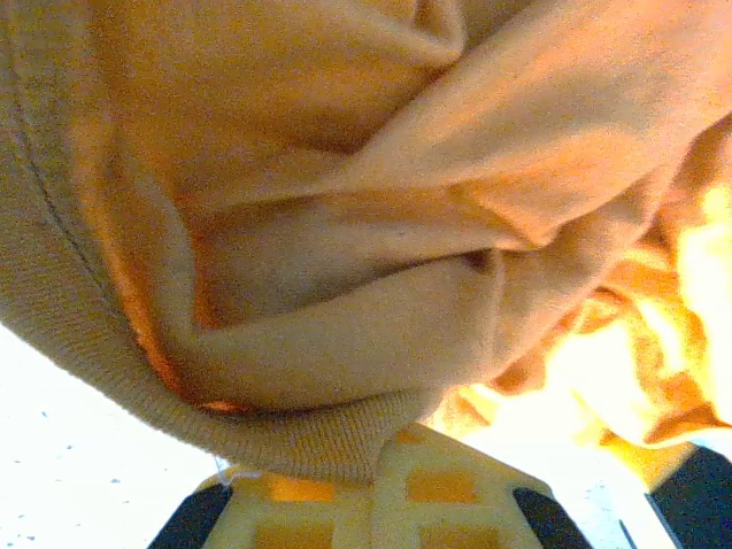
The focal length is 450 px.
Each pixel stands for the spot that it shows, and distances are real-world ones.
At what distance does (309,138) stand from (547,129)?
0.052m

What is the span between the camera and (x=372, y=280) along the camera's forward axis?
93 millimetres

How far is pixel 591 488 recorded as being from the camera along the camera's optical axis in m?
0.256

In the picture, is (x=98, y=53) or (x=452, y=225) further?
(x=452, y=225)

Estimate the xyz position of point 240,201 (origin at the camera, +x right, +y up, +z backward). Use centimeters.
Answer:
(-2.6, 1.5, -9.3)

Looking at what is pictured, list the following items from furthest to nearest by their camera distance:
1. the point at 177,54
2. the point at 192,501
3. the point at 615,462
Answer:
the point at 615,462 → the point at 177,54 → the point at 192,501

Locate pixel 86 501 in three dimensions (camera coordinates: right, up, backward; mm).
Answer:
(-83, -68, -132)

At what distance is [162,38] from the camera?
0.080 m

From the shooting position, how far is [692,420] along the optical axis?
160 millimetres

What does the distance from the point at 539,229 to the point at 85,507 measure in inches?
5.96

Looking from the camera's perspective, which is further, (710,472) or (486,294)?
(710,472)

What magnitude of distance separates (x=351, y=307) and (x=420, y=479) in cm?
3.2

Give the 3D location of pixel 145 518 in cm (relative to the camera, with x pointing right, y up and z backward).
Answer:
(-7.1, -7.9, -14.2)

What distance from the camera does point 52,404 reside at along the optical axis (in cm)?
11.7

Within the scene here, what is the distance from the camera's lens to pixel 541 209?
107mm

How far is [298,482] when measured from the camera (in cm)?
6.6

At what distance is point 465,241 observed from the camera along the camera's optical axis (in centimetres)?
10.0

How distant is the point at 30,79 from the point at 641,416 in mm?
199

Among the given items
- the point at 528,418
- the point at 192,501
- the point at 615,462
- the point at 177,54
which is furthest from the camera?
the point at 615,462

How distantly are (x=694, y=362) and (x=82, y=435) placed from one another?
0.197 meters

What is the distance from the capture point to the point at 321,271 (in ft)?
0.303

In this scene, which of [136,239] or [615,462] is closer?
[136,239]

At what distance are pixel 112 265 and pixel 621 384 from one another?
166 millimetres
